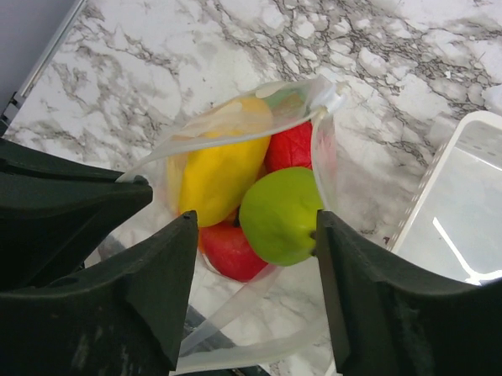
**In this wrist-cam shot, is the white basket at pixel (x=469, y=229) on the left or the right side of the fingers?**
Right.

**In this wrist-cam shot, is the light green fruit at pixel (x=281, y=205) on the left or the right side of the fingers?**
Right.

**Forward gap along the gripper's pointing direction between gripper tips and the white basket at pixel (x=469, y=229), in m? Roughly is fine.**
Around 0.10 metres.

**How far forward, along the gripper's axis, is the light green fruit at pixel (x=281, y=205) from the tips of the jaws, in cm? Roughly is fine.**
Around 4 centimetres.

